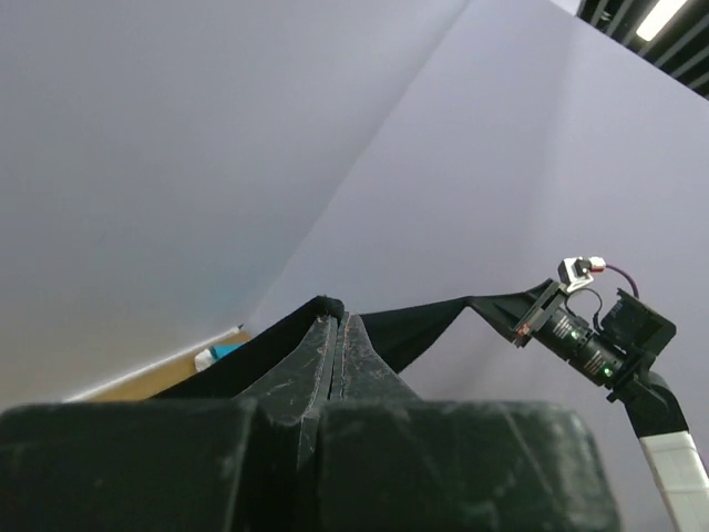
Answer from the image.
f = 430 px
[request] Who's closer to the camera, pixel column 7, row 361 or pixel column 310, row 226?
[reply] pixel column 7, row 361
[request] Distance of pixel column 113, row 368 from the lens (millimeters)? Number only.
[reply] 740
[request] What is the true 3D distance from pixel column 310, row 226 to pixel column 202, row 306 (millimeters)? Number only.
[reply] 295
[request] What's the camera's distance to pixel column 202, row 306 (millimeters)? Number only.
[reply] 851
